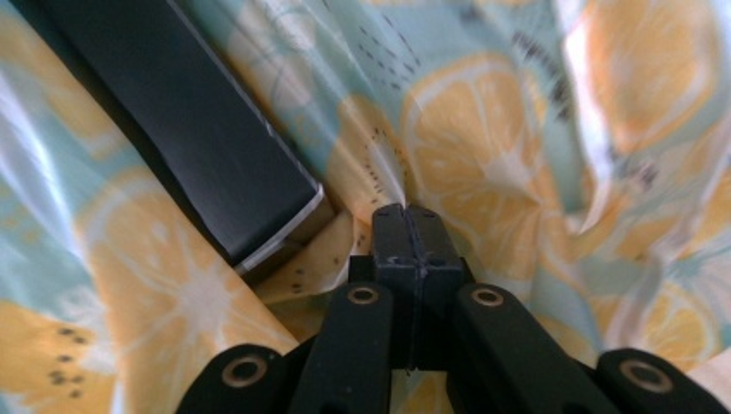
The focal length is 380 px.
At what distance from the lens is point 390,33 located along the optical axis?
120mm

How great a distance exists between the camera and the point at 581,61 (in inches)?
5.00

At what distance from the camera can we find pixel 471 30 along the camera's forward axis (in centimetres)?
12.3

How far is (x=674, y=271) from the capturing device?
0.371 feet

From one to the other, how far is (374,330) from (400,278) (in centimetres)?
1.8

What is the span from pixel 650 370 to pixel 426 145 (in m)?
0.084

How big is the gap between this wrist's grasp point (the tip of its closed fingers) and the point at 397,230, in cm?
2.1

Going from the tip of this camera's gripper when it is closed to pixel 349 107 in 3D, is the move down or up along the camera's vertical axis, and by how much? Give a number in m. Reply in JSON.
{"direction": "up", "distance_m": 0.037}

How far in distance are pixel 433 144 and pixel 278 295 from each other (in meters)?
0.068

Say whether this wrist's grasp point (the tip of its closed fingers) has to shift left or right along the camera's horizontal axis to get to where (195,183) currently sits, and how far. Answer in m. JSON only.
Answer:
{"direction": "left", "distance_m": 0.056}

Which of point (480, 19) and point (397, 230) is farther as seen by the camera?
point (480, 19)

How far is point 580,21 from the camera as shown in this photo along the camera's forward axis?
4.94 inches

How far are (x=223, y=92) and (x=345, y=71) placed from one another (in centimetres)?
4.1

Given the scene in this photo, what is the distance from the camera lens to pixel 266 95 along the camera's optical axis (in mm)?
120

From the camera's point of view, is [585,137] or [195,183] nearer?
[195,183]

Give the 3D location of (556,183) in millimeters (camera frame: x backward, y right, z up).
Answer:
(-125, 64, 8)

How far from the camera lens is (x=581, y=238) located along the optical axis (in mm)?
122

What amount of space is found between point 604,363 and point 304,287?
0.079 metres

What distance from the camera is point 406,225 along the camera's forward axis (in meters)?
0.094

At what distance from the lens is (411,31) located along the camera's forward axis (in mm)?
121

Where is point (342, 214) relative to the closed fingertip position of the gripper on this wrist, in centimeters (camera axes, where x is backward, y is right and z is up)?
(-0.7, -1.6, 0.4)

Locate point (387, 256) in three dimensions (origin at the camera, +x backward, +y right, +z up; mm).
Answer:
(-80, 5, -11)

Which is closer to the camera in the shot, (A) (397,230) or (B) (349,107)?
(A) (397,230)

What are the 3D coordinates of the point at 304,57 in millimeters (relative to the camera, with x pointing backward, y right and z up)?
(-116, -19, 46)

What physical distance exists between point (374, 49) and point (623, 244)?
0.335ft
